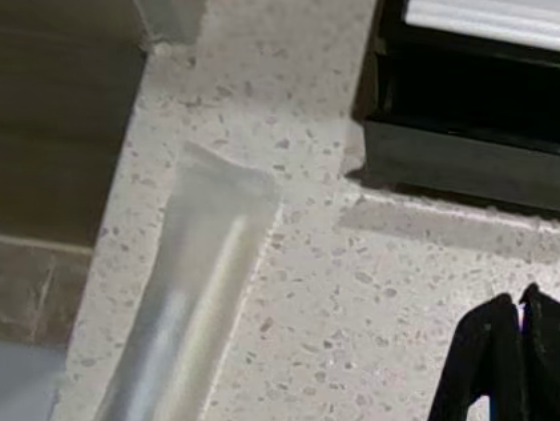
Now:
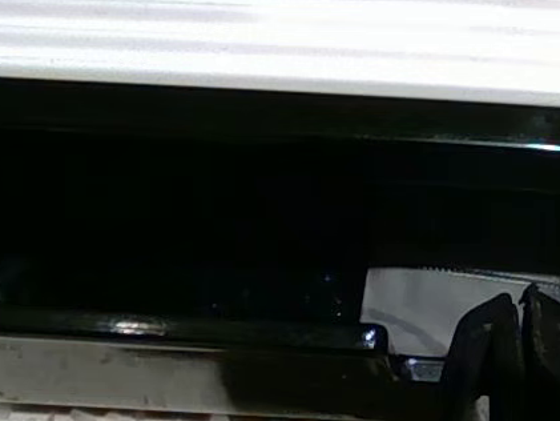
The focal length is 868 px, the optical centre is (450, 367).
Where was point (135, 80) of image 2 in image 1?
[527, 43]
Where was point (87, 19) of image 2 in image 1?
[507, 16]
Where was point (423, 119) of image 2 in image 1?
out of view
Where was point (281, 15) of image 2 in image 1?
out of view
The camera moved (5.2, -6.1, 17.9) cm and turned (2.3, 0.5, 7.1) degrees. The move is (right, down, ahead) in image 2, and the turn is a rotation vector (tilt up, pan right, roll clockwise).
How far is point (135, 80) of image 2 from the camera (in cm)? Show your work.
Same point in image 1: (527, 43)
Lens distortion: small
Without the rotation = (527, 43) rotated by (-2.3, -0.5, -7.1) degrees = (480, 76)
Disparity in x = 480 - 135 = 345 px
Pixels from centre = 480 - 450 = 30 px
Depth = (focal length * move right - pixels from centre * move ahead) / disparity = (868 * 5.2 - 30 * 17.9) / 345 = (4513.6 - 537) / 345 = 3976.6 / 345 = 11.5 cm
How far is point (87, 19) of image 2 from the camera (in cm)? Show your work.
Same point in image 1: (507, 16)
Lens distortion: small
Without the rotation = (507, 16) rotated by (-2.3, -0.5, -7.1) degrees = (458, 52)
Disparity in x = 458 - 87 = 371 px
Pixels from centre = 458 - 450 = 8 px
Depth = (focal length * move right - pixels from centre * move ahead) / disparity = (868 * 5.2 - 8 * 17.9) / 371 = (4513.6 - 143.2) / 371 = 4370.4 / 371 = 11.8 cm
